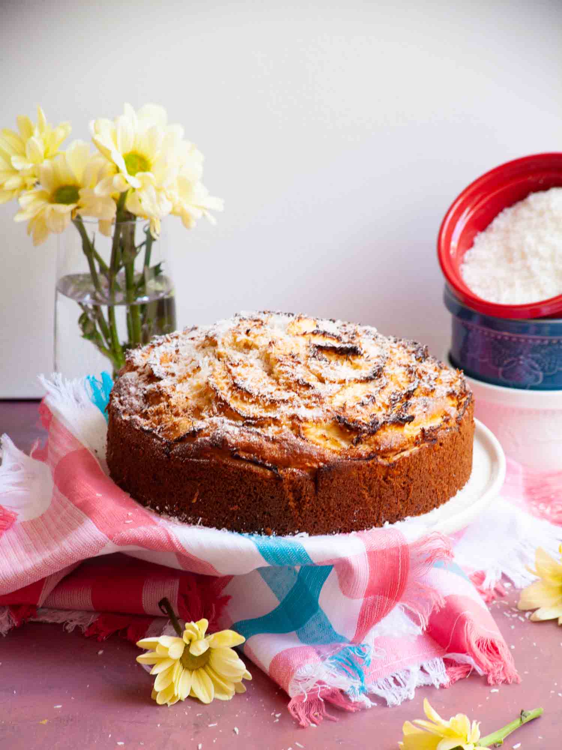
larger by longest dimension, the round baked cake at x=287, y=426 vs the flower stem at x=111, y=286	the round baked cake
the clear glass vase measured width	90 millimetres
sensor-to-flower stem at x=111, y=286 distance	894 millimetres
